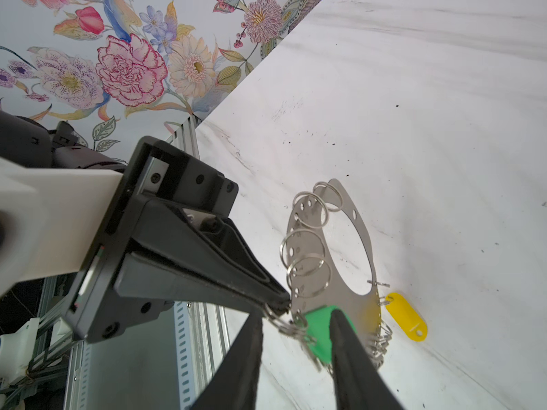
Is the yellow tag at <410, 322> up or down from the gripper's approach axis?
Down
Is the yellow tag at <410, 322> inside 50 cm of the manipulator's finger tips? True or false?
True
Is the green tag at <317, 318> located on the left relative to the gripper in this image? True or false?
False
